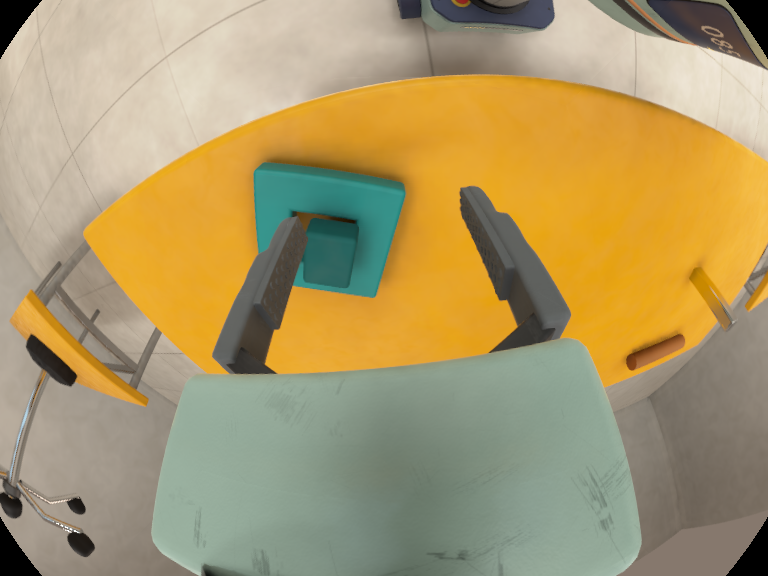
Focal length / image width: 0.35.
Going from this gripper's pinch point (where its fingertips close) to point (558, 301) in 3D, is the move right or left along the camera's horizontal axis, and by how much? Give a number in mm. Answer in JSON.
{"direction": "right", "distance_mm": 50}

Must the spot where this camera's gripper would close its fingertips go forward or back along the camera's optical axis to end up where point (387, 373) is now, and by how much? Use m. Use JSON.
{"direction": "back", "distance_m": 0.086}

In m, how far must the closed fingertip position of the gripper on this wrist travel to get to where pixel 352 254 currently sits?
0.075

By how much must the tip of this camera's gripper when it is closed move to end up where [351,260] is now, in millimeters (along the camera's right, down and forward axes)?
(-23, 16, 75)

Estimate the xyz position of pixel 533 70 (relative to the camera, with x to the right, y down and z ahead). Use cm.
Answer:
(51.0, -74.2, 60.5)

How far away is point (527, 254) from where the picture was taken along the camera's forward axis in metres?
0.078

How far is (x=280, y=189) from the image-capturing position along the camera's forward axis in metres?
0.186

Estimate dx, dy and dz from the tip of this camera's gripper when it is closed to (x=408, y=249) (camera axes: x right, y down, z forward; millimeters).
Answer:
(26, 0, 127)

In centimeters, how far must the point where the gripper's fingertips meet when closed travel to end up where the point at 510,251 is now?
7.1

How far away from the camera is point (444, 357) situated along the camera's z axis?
1.312 ft

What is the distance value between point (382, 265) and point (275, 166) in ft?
0.412

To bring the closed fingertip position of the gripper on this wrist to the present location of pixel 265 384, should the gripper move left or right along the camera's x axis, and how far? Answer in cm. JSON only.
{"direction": "left", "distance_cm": 2.0}

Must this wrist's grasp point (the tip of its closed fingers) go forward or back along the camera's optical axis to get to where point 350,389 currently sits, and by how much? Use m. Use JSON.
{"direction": "back", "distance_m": 0.088}

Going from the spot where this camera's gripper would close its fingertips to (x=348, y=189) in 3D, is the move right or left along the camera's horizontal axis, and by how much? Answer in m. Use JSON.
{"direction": "left", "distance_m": 0.024}

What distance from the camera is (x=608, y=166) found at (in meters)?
0.178

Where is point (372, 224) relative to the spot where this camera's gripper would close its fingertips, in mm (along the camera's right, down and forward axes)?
(-7, -13, 82)

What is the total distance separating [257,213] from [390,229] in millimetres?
111

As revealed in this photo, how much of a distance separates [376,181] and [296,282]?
0.413 ft

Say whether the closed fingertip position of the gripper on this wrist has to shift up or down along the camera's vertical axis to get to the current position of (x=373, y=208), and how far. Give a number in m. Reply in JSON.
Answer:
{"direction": "up", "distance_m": 0.024}

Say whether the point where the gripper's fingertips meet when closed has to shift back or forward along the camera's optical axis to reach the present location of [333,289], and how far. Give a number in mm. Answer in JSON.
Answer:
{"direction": "forward", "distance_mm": 133}
